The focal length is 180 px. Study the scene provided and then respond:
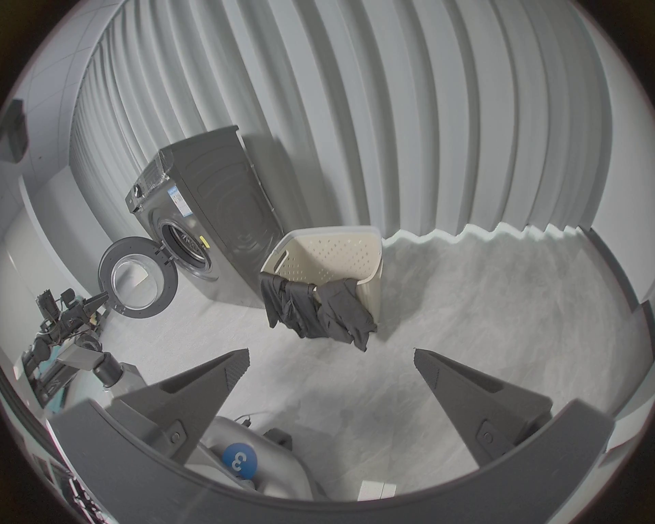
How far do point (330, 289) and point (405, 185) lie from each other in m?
0.715

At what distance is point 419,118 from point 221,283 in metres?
1.192

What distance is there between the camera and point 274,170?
901mm

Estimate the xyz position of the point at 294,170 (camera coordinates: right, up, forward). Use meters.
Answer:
(-0.168, 0.473, 0.846)

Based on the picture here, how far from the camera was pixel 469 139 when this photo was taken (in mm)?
545

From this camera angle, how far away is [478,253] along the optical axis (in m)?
0.776

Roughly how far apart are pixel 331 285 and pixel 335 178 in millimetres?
660

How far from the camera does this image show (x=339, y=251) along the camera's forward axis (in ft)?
2.330

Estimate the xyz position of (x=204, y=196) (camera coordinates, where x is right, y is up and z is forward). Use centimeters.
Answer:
(-43.7, 23.4, 53.1)

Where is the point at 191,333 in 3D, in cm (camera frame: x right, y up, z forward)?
(-87.0, -45.8, 91.9)

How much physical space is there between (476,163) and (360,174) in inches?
23.73

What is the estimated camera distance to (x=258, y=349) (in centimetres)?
74.8

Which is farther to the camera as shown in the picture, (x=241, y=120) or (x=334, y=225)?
(x=334, y=225)

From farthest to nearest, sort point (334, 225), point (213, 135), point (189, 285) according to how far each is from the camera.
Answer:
point (189, 285) → point (334, 225) → point (213, 135)

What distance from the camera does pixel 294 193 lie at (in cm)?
94.9

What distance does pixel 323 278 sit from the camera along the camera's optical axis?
86.7cm

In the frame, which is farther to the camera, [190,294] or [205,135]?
[190,294]

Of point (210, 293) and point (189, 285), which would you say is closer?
point (210, 293)

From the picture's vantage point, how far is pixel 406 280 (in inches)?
31.75

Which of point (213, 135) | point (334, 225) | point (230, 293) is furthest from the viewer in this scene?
point (334, 225)

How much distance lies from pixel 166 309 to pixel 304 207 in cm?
147.9

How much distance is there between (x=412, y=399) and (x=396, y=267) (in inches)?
23.84

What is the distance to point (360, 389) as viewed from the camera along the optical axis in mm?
527
